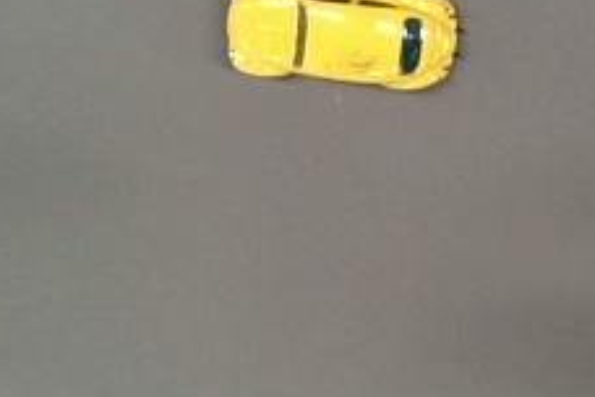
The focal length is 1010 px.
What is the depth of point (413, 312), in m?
0.513
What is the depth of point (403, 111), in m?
0.491
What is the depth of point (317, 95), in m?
0.491
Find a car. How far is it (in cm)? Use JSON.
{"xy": [343, 32], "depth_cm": 44.8}
